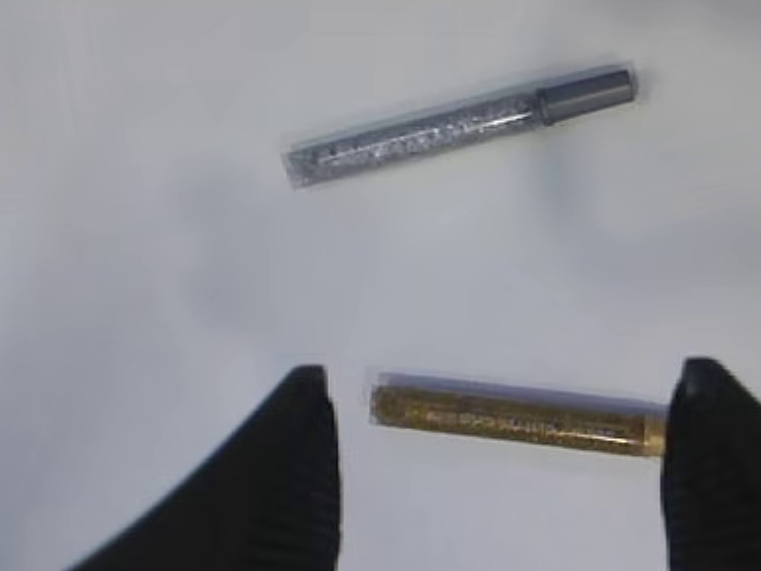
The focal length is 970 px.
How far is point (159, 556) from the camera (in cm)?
7.7
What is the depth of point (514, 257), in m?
0.351
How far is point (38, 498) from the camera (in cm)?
38.9
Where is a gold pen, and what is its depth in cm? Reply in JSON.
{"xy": [516, 415], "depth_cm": 34.1}
